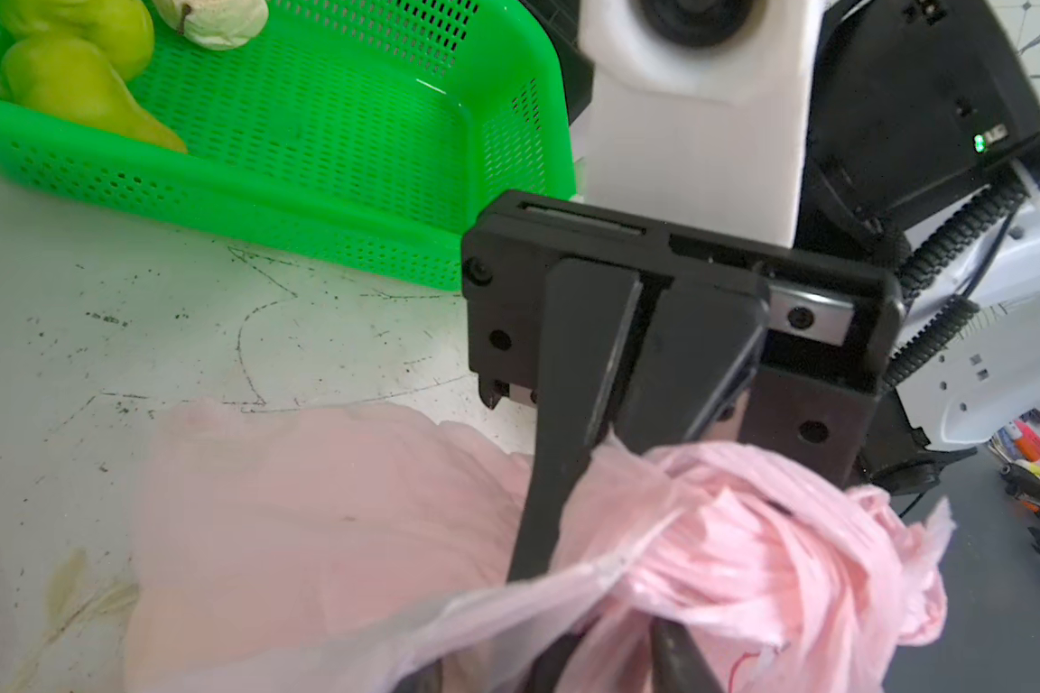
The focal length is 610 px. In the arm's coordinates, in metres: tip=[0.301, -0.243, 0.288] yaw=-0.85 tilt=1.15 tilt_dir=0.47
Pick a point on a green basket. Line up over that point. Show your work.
Green basket: pixel (292, 207)
Going straight down, the gripper lands at: (547, 651)
Gap right in the image ≈ -0.055 m
Gap up in the image ≈ 0.210 m
Image right, in the arm's axes = (cos(yaw), sin(yaw)) = (cos(-0.85), sin(-0.85)) = (0.660, -0.751)
Image up, in the arm's axes = (-sin(yaw), cos(yaw)) = (0.751, 0.660)
Move = gap right × image right + gap up × image up = -0.055 × (0.660, -0.751) + 0.210 × (0.751, 0.660) = (0.121, 0.180) m
Target = tip + move = (0.301, -0.243) + (0.121, 0.180) = (0.422, -0.063) m
Length of the move = √(0.121² + 0.180²) = 0.217 m
Lined up to begin with (within 0.02 m)? 0.217 ≥ 0.02, so no
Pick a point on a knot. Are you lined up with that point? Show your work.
Knot: pixel (752, 558)
Going straight down, the gripper lands at: (547, 651)
Gap right in the image ≈ 0.023 m
Gap up in the image ≈ 0.010 m
Image right, in the arm's axes = (cos(yaw), sin(yaw)) = (cos(-0.85), sin(-0.85)) = (0.660, -0.751)
Image up, in the arm's axes = (-sin(yaw), cos(yaw)) = (0.751, 0.660)
Move = gap right × image right + gap up × image up = 0.023 × (0.660, -0.751) + 0.010 × (0.751, 0.660) = (0.023, -0.011) m
Target = tip + move = (0.301, -0.243) + (0.023, -0.011) = (0.324, -0.254) m
Length of the move = √(0.023² + (-0.011)²) = 0.025 m
Lined up (within 0.02 m)? 0.025 ≥ 0.02, so no
